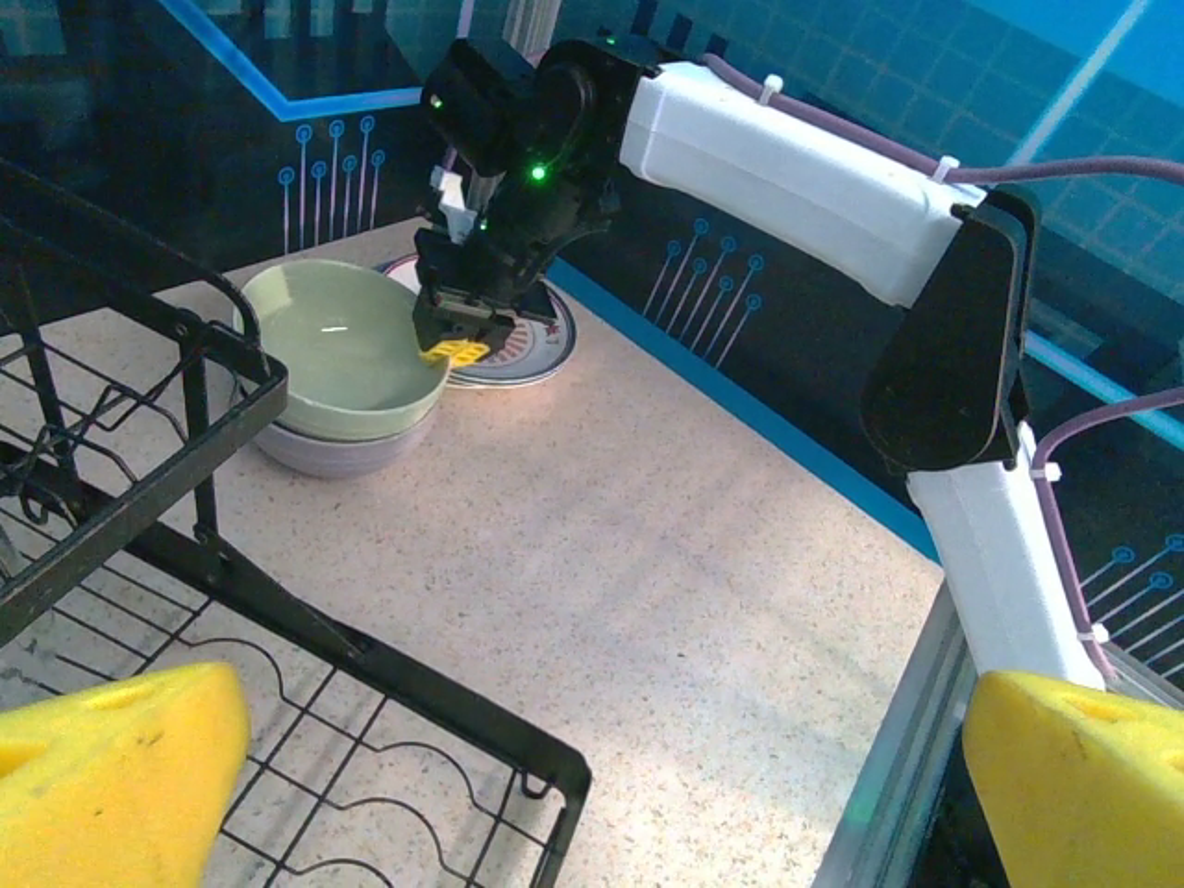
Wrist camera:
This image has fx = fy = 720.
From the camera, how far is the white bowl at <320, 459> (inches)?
about 21 in
